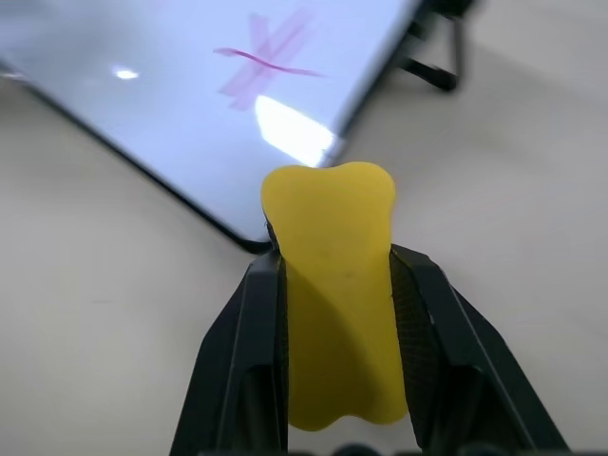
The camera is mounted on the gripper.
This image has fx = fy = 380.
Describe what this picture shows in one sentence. A black two-fingered gripper holds a yellow sponge-like block above a pale surface, near a glossy white board with pink marks on it.
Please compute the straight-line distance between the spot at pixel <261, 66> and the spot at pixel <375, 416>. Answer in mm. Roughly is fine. It's about 138 mm.
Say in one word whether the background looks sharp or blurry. Blurry
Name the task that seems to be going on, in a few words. Wiping marks off a whiteboard
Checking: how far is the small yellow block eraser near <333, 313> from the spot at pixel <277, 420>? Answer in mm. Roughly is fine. Close to 30 mm.
